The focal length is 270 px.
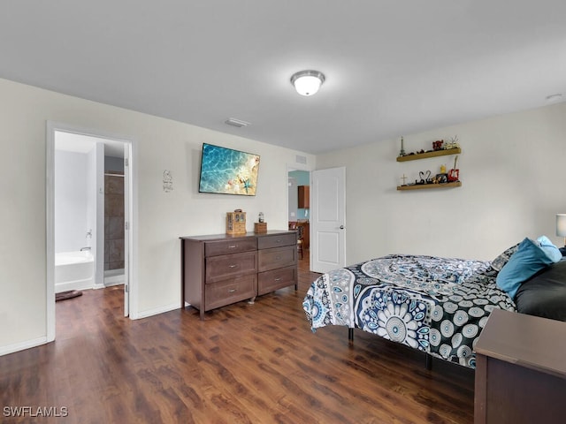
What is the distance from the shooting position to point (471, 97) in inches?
110

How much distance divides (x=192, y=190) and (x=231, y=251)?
3.27 feet

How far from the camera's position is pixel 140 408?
1669 mm

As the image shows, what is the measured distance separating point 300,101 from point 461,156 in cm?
240

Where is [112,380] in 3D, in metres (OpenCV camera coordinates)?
(-1.23, 1.21, 1.94)

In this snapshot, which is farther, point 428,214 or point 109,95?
point 428,214

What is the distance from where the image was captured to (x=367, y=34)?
177 cm

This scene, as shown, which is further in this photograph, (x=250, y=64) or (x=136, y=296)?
(x=136, y=296)

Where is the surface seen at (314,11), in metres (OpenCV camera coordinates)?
(0.18, -1.16, 1.56)

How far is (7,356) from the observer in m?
2.28

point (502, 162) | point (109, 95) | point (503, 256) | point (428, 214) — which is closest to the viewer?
point (503, 256)

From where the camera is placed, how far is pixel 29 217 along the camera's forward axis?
2.44 m

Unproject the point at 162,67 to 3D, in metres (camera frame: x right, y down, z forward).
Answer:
(-0.97, -1.16, 2.16)

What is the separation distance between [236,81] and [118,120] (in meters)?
1.50

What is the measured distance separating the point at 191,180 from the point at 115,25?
2048mm

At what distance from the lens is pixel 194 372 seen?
204cm

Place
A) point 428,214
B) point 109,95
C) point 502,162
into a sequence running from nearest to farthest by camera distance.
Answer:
point 109,95 < point 502,162 < point 428,214

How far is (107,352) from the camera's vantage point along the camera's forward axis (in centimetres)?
233

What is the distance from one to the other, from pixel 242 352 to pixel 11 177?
8.32 feet

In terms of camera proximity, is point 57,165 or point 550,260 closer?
point 550,260

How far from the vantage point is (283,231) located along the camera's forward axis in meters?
4.06

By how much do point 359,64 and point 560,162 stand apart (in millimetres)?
2671

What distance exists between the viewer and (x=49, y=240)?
2.52 metres
